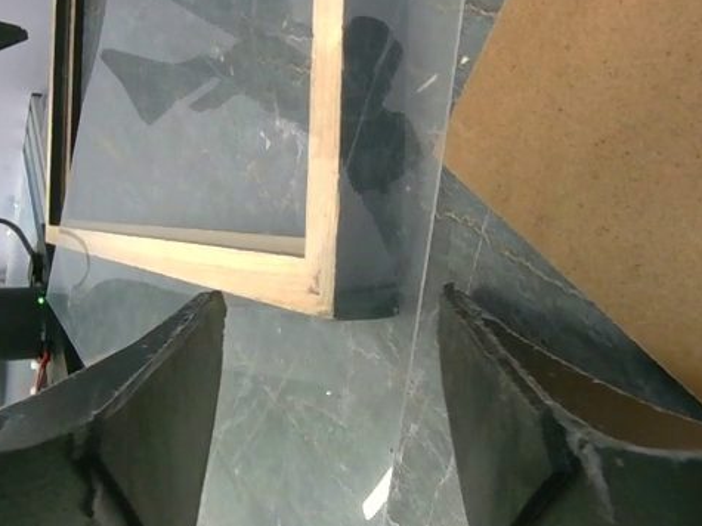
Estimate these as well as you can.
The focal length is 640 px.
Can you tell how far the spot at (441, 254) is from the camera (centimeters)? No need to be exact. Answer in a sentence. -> From where the picture was taken, the spot at (441, 254) is about 16 centimeters away.
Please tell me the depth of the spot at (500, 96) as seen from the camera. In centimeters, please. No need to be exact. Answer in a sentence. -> Relative to the camera, the spot at (500, 96) sits at a depth of 14 centimeters.
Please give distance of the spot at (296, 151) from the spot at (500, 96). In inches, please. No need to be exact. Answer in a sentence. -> The actual distance between the spot at (296, 151) and the spot at (500, 96) is close to 4 inches.
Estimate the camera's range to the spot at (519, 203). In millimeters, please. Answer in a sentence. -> The distance between the lens and the spot at (519, 203) is 133 millimeters.
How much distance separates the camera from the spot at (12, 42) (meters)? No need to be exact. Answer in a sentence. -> The spot at (12, 42) has a depth from the camera of 0.53 meters.
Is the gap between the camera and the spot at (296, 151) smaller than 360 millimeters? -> Yes
